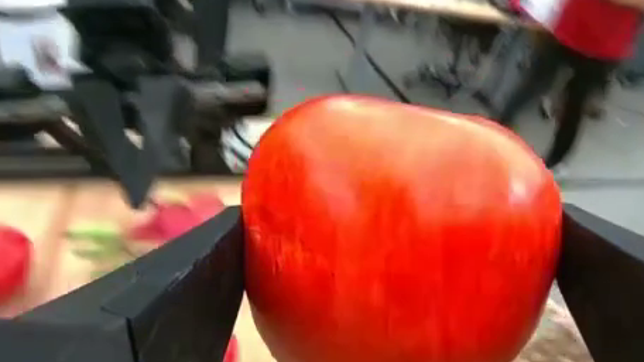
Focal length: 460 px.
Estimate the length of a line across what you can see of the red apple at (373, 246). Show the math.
Physical size ≈ 6.3 cm
Edges: (246, 246), (558, 246)
Apparent size = 558 − 246 = 312 px
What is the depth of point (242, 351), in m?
0.484
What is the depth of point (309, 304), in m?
0.083
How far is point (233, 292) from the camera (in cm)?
9.2
